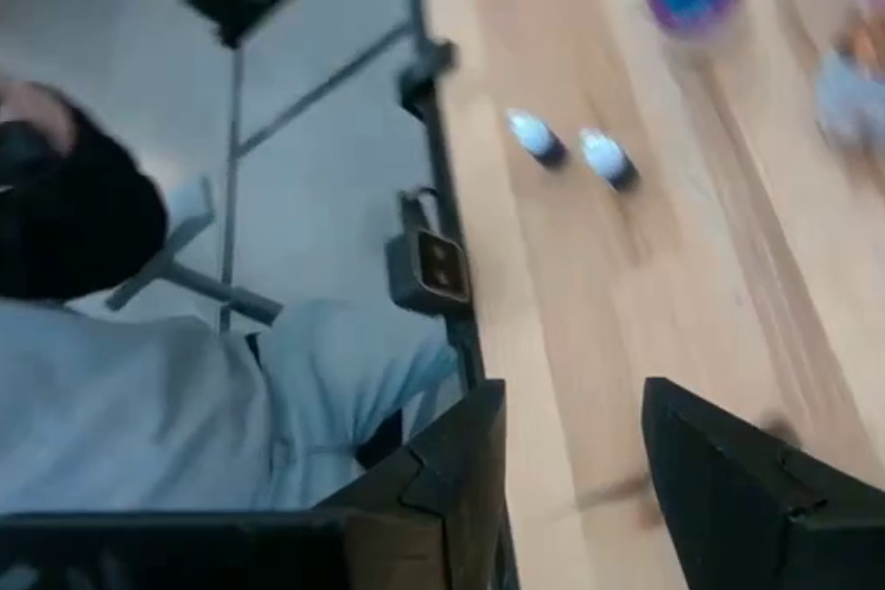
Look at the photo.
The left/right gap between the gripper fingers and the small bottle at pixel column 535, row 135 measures 0.2 cm to the left.
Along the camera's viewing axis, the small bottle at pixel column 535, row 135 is 31.7 cm out.
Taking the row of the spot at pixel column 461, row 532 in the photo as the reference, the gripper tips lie above it.
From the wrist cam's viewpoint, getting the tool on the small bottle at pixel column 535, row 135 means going up.
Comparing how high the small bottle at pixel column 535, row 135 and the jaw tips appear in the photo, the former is higher.
